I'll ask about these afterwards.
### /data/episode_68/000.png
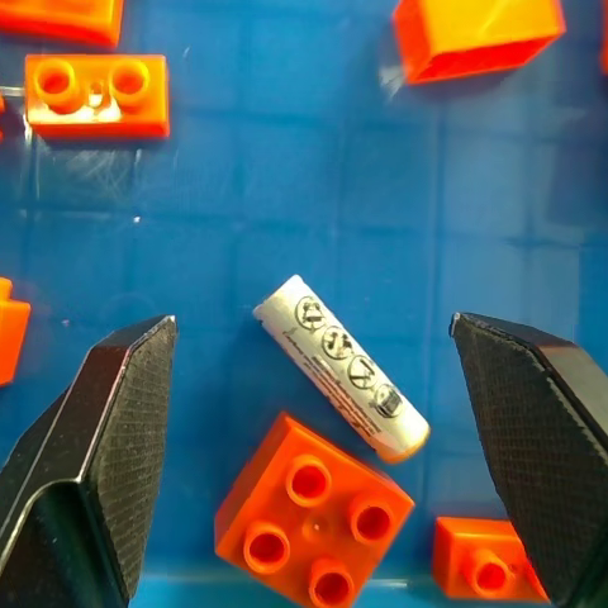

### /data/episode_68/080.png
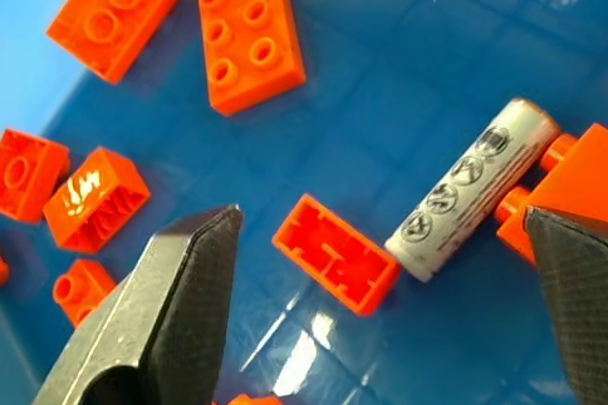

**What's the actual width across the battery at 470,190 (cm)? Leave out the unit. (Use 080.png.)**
1.4

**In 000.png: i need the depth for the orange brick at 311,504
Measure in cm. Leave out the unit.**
11.2

